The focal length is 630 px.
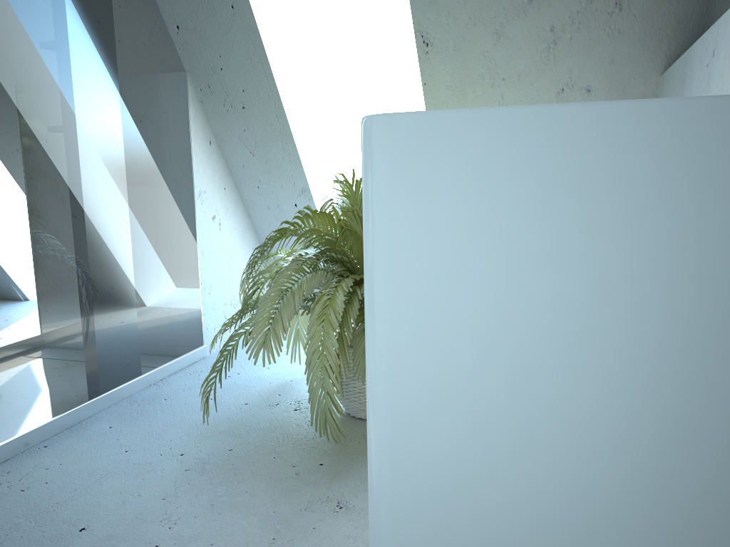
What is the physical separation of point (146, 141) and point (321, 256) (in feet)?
3.41

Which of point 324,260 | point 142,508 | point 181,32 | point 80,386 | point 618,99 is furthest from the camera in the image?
point 181,32

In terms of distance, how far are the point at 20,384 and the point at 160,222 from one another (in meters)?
0.93

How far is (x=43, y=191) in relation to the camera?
213cm

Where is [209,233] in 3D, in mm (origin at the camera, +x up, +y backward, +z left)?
(196, -3134, 772)

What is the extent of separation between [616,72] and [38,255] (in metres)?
2.22

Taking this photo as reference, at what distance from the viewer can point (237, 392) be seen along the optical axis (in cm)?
261

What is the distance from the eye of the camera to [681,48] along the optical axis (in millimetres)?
2344

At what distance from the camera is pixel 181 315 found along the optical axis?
293cm

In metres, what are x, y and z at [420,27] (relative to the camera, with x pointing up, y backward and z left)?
(0.98, -2.51, -0.22)

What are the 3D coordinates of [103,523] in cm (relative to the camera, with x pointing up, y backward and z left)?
(-65, -163, 68)

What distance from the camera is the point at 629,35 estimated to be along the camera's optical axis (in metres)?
2.35

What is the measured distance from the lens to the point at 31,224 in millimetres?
2089

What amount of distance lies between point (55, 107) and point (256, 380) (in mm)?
1326

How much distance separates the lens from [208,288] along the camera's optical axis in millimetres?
3140

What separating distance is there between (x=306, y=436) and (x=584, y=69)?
1754 mm

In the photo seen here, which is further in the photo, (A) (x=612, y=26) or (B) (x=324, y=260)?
(A) (x=612, y=26)

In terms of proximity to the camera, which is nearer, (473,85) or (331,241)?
(331,241)

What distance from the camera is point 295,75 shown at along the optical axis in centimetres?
306

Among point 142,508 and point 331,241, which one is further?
point 331,241

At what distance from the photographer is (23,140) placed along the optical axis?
80.7 inches

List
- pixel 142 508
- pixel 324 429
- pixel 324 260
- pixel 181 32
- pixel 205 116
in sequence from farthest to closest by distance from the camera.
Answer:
1. pixel 205 116
2. pixel 181 32
3. pixel 324 260
4. pixel 324 429
5. pixel 142 508

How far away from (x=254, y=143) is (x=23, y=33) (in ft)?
4.05
